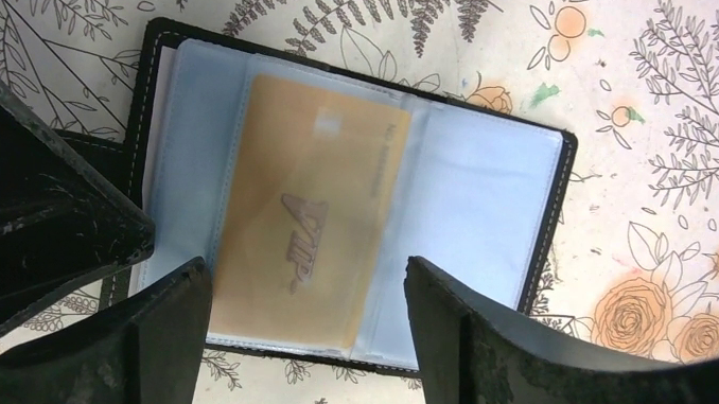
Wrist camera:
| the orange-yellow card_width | 0.053 m. |
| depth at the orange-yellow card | 0.149 m. |
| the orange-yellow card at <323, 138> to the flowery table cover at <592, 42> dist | 0.111 m. |
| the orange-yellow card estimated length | 0.085 m. |
